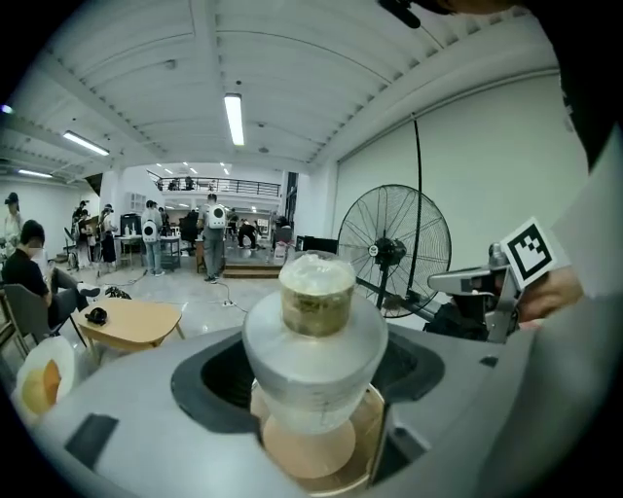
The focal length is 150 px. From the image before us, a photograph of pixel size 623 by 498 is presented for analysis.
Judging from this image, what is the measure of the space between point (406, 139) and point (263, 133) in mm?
2564

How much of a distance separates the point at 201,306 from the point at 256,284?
1.21 metres

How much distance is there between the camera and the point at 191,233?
352.1 cm

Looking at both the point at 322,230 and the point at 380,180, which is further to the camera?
the point at 322,230

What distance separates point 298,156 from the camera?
3402 mm

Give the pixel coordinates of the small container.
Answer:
(314, 335)

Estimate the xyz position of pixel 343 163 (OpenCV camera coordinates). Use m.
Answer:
(0.661, -1.751, 2.717)

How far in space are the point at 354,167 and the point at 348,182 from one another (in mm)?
302

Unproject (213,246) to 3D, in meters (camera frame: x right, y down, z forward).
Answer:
(-1.937, -0.057, 2.627)

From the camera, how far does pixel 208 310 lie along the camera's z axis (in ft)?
5.65

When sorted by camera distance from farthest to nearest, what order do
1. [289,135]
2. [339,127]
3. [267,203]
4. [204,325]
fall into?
[267,203], [289,135], [339,127], [204,325]

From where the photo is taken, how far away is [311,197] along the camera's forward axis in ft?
12.65

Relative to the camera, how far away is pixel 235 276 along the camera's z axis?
3074 millimetres

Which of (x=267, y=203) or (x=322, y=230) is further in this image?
(x=267, y=203)

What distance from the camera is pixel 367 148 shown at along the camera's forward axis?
79.64 inches

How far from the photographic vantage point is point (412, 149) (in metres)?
1.29

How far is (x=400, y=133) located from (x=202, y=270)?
4.68 m

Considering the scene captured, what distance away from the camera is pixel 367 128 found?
1.68 meters
